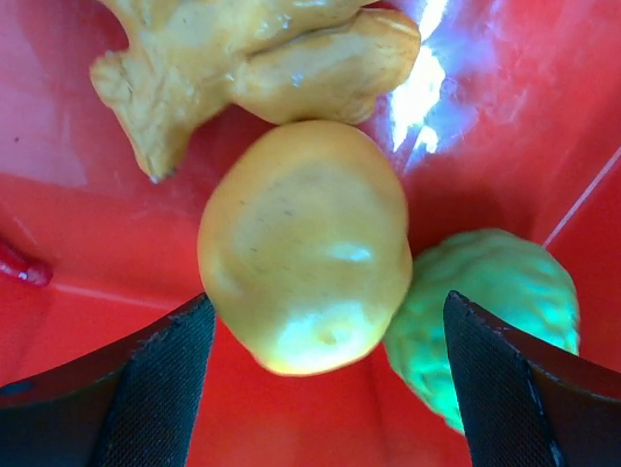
Euclidean distance the spot at <459, 100> to the spot at <244, 30> (centimetres) = 8
camera depth of the spot at <187, 18> (centimetres) = 11
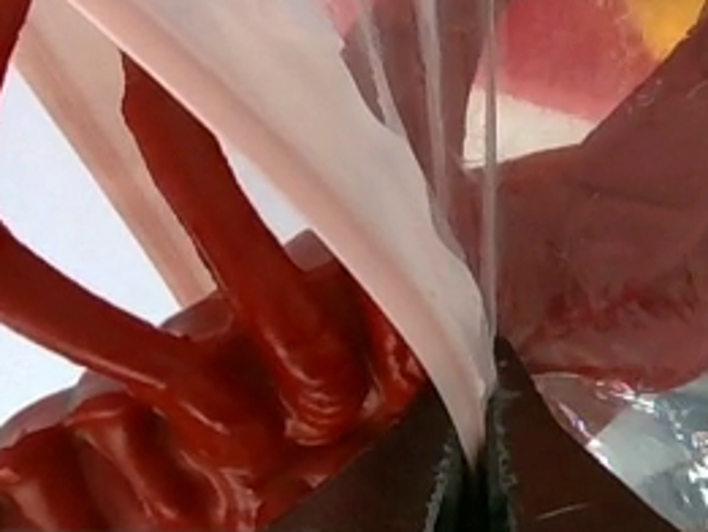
Euclidean distance the spot at <459, 411> to the spot at <587, 522> (centimetres) = 3
camera depth of the spot at <459, 411> (centimetres) = 12
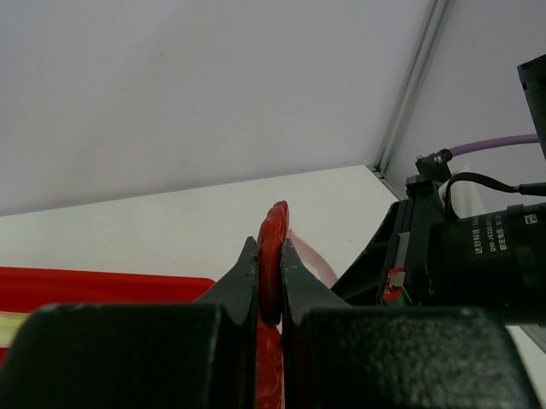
Euclidean distance the spot at <242, 182> to the spot at <394, 105> (centimetres) = 42
camera depth of the spot at <464, 160> (centimetres) = 69
